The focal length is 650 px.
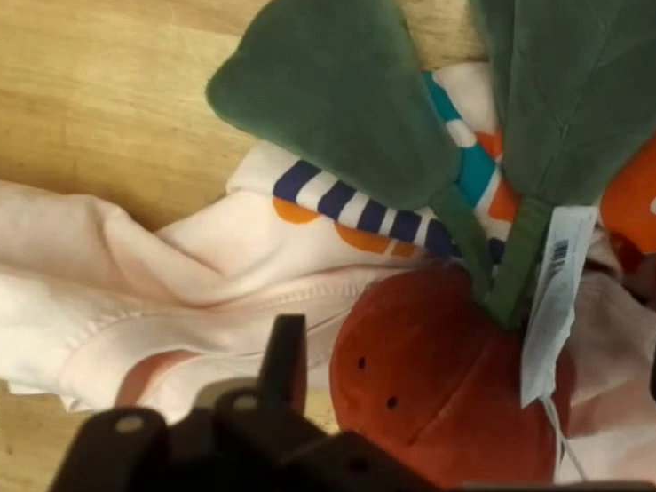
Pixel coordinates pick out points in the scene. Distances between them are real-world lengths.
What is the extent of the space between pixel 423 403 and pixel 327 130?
83 mm

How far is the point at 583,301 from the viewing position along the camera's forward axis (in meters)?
0.201

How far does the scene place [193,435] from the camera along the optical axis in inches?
4.47

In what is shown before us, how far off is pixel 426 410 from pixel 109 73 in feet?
0.574

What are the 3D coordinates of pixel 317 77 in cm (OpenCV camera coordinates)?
(-0.3, -4.9, 19.2)

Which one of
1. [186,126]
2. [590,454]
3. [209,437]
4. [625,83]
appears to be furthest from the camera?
[186,126]

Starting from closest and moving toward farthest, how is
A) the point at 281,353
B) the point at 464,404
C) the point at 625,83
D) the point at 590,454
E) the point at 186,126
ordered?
1. the point at 281,353
2. the point at 625,83
3. the point at 464,404
4. the point at 590,454
5. the point at 186,126

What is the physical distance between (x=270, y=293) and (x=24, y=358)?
7.7 centimetres

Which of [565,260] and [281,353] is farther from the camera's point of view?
[565,260]

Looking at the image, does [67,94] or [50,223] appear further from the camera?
[67,94]

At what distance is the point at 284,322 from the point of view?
149mm

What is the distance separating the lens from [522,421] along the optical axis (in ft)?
0.589

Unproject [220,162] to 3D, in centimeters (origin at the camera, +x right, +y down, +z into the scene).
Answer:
(-4.2, -3.3, 25.8)

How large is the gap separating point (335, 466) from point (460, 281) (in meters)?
0.115

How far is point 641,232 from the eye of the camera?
17.8cm

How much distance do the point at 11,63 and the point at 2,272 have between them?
102mm

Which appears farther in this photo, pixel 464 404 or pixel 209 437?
pixel 464 404

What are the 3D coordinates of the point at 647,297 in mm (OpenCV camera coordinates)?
(98, 16, 194)

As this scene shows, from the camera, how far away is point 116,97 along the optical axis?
258mm

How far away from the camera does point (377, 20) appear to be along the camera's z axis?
0.193m

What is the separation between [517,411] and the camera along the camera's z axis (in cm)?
17.9

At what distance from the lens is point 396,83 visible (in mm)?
190

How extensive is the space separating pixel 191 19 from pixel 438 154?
4.52 inches
